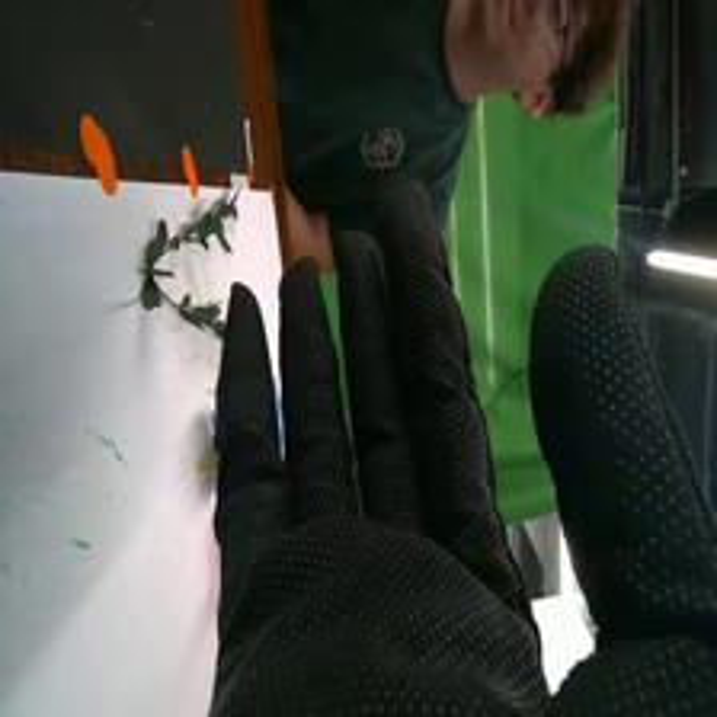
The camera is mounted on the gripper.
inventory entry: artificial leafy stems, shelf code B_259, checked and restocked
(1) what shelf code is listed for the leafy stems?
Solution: the shelf code is B_259.
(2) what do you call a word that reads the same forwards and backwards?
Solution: a palindrome
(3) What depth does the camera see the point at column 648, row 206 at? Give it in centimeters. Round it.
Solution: 237 centimeters
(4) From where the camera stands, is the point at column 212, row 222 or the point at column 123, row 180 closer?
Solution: the point at column 123, row 180
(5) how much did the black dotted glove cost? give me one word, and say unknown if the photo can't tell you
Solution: unknown
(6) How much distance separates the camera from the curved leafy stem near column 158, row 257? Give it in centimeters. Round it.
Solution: 21 centimeters
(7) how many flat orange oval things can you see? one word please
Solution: two
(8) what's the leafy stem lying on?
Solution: it's lying on a white surface.
